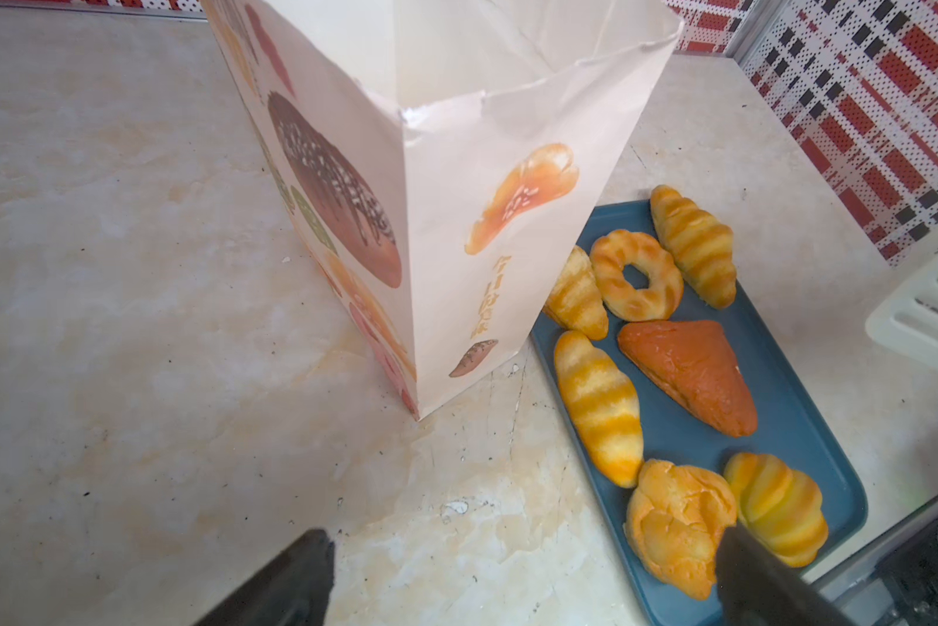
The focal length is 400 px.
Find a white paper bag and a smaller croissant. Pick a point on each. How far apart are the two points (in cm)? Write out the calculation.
White paper bag: at (447, 103), depth ≈ 9.2 cm
Smaller croissant: at (697, 237), depth ≈ 42.8 cm
Difference in the image plane ≈ 20.9 cm
Depth difference = 42.8 - 9.2 = 33.6 cm
Distance = √(difference in the image plane² + depth difference²) = √(20.9² + 33.6²) = 39.6 cm
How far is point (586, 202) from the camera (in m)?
0.199
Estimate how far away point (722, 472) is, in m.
0.365
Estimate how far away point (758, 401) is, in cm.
41.0
